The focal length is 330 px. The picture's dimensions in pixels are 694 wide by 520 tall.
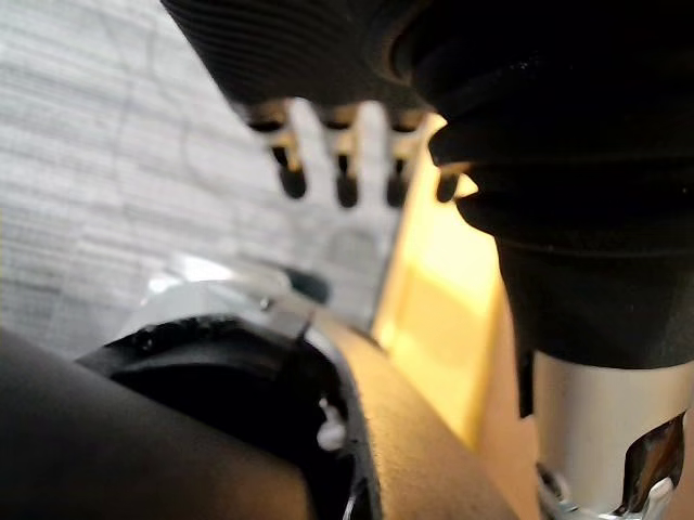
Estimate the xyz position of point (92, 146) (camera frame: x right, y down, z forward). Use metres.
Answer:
(-0.408, -0.191, 0.508)

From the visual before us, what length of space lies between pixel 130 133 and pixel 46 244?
21.0 centimetres

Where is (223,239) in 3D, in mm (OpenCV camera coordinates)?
(-229, -52, 566)

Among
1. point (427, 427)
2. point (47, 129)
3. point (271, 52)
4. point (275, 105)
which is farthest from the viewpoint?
point (47, 129)

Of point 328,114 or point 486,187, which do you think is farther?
point 328,114

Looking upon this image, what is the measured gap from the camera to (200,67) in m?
0.546

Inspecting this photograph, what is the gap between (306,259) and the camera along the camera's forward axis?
60.7 centimetres

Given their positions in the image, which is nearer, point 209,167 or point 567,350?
point 567,350

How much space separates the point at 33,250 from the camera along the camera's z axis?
48.9cm

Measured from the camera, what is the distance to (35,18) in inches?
18.89

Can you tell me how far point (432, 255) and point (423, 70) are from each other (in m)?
0.414

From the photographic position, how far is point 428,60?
0.198 feet

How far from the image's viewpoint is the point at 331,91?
9.5 cm

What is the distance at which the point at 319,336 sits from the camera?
0.081 meters

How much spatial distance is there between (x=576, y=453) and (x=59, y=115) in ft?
2.322

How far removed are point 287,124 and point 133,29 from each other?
603 mm

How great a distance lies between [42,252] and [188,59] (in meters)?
0.379

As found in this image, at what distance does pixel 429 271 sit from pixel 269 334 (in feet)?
1.300

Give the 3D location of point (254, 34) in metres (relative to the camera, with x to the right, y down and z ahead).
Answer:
(-0.023, -0.052, 0.072)

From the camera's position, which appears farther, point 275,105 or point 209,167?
point 209,167

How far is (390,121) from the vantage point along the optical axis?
12.3 cm

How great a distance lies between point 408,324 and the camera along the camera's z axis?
0.456 meters

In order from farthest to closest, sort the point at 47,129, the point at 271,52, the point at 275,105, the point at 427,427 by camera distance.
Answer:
the point at 47,129
the point at 275,105
the point at 271,52
the point at 427,427
